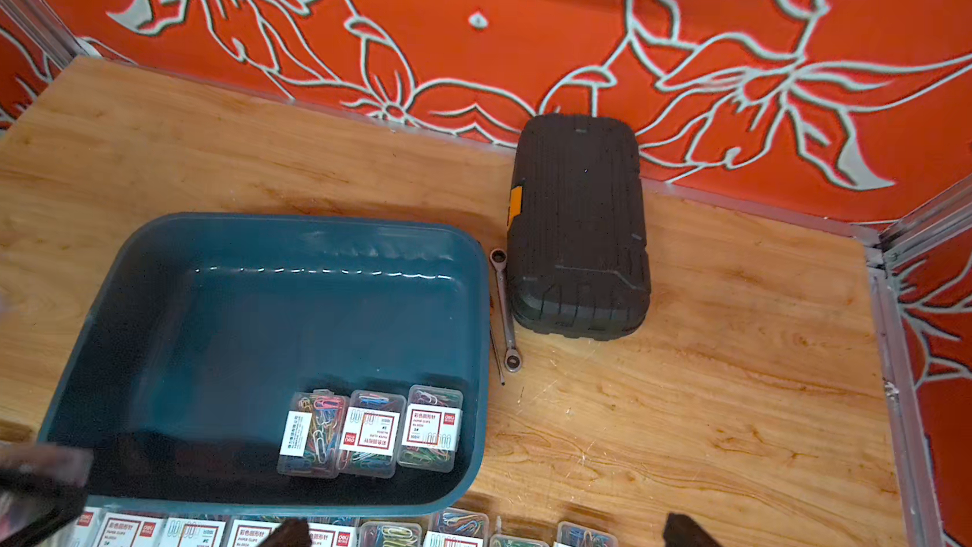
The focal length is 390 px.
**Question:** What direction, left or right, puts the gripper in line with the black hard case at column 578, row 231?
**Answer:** I'd say right.

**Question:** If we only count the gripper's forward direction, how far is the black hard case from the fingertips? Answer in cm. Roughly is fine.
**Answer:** Approx. 33 centimeters.

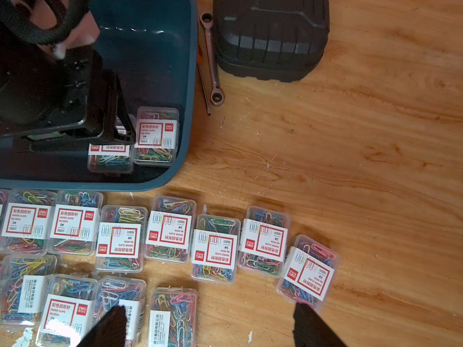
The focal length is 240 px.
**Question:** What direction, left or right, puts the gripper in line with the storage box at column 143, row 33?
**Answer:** I'd say left.

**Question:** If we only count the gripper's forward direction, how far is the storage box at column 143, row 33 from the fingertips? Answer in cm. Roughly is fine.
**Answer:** Approx. 33 centimeters.

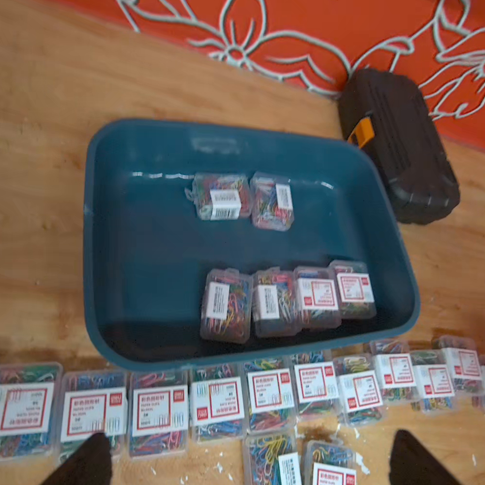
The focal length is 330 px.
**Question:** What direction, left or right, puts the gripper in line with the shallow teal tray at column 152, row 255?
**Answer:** I'd say left.

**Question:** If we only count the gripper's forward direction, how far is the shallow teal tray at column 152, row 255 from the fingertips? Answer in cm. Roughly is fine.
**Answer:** Approx. 27 centimeters.

